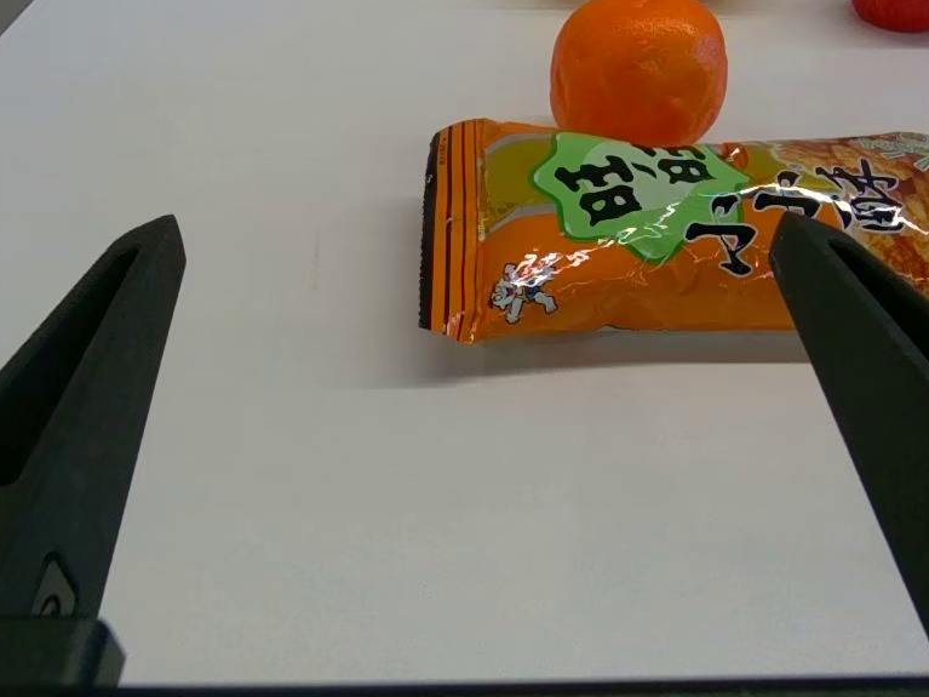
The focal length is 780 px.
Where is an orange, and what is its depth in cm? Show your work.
Position in the image: (641, 64)
Edge pixels: (551, 65), (727, 65)
Span in pixels = 727 - 551 = 176 px
Actual span ≈ 7.2 cm
Distance = focal length * actual span / span in pixels = 780 * 7.2 / 176 = 31.9 cm
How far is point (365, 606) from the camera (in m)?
0.206
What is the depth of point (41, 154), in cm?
37.0
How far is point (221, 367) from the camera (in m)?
0.268
